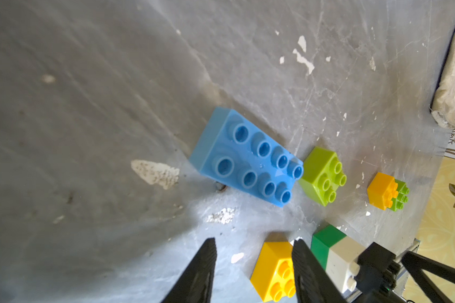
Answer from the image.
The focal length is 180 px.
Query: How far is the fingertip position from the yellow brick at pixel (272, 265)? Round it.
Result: Distance is 2 in.
